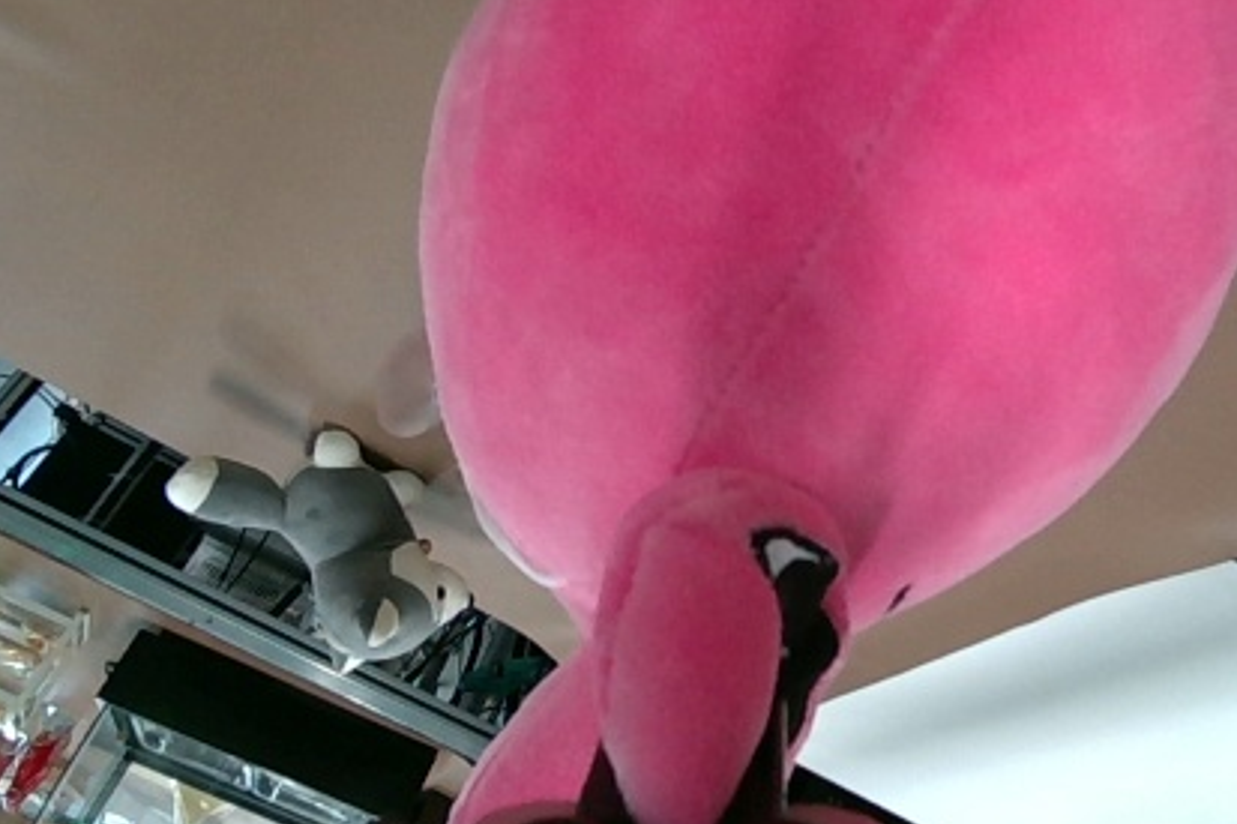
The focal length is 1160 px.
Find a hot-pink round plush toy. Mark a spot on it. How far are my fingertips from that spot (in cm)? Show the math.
Where the fingertips would meet: at (696, 811), depth ~ 16.4 cm
Hot-pink round plush toy: at (858, 118), depth ~ 16.4 cm
Forward = object depth - fingertip depth = 16.4 - 16.4 = 0.0 cm
Right of the fingertips ~ 2.3 cm
Down from the fingertips ~ -9.8 cm
Distance = sqrt(forward**2 + right**2 + down**2) = sqrt(0.0**2 + 2.3**2 + (-9.8)**2) = 10.1 cm
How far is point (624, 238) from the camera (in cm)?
16.8
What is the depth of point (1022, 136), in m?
0.168
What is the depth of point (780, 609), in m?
0.141
